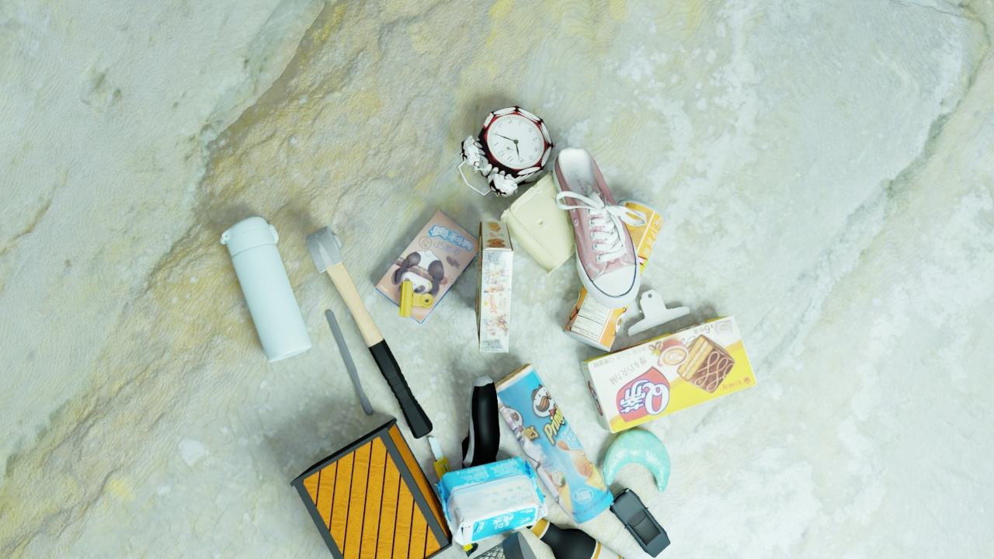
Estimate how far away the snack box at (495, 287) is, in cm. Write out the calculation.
Edge pixels: (496, 221), (492, 353)
Real size across the view ≈ 18.3 cm
Size in pixels = √((496 − 492)² + (353 − 221)²) = 132 px
Focal length ≈ 710 px
Distance = focal length × real size ÷ size in pixels = 710 × 18.3 ÷ 132 = 98.4 cm
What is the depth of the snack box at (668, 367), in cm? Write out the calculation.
Edge pixels: (593, 400), (745, 349)
Real size across the view ≈ 23.7 cm
Size in pixels = √((745 − 593)² + (400 − 349)²) = 160 px
Distance = focal length × real size ÷ size in pixels = 710 × 23.7 ÷ 160 = 105.2 cm
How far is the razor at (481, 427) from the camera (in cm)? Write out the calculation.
Edge pixels: (481, 377), (481, 465)
Real size across the view ≈ 12.5 cm
Size in pixels = 465 − 377 = 88 px
Distance = focal length × real size ÷ size in pixels = 710 × 12.5 ÷ 88 = 100.9 cm
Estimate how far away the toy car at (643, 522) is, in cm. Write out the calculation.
Edge pixels: (617, 494), (663, 549)
Real size across the view ≈ 10.4 cm
Size in pixels = √((663 − 617)² + (549 − 494)²) = 72 px
Distance = focal length × real size ÷ size in pixels = 710 × 10.4 ÷ 72 = 102.6 cm
